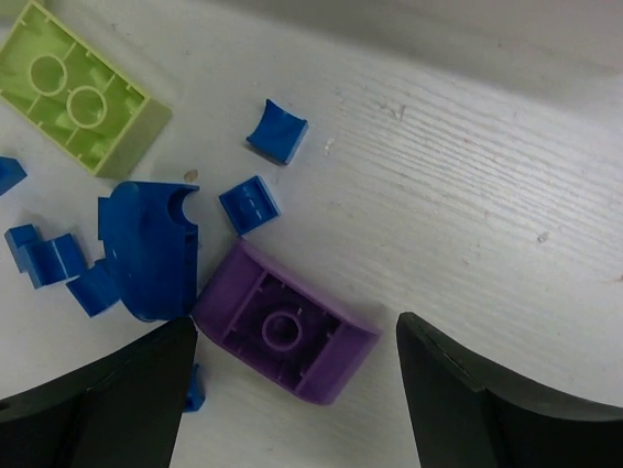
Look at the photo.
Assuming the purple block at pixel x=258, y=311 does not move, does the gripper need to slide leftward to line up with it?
Yes
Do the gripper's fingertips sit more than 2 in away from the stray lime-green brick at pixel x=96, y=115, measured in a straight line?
Yes
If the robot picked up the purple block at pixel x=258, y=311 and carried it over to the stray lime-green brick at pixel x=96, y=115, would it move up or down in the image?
Up
